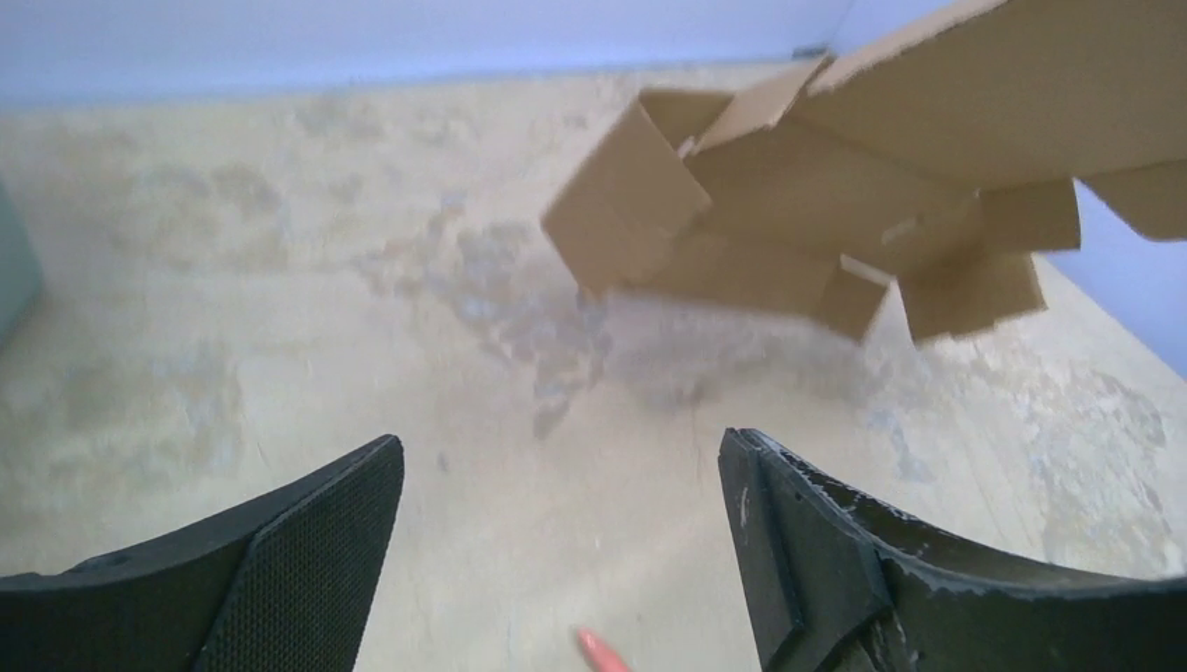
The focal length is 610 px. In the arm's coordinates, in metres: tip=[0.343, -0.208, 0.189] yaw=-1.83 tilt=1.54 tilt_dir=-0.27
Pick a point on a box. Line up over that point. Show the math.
Box: pixel (883, 168)
Going straight down, the gripper lands at: (495, 629)
Gap right in the image: about 0.138 m
Gap up in the image: about 0.155 m
Image right, in the arm's axes = (cos(yaw), sin(yaw)) = (cos(-1.83), sin(-1.83)) = (-0.256, -0.967)
Image up, in the arm's axes = (-sin(yaw), cos(yaw)) = (0.967, -0.256)
Move = gap right * image right + gap up * image up = 0.138 * (-0.256, -0.967) + 0.155 * (0.967, -0.256) = (0.115, -0.173) m
Target = tip + move = (0.343, -0.208) + (0.115, -0.173) = (0.458, -0.381) m
Distance to move = sqrt(0.115^2 + (-0.173)^2) = 0.208 m
Lined up already (within 0.02 m)? 0.208 >= 0.02, so no
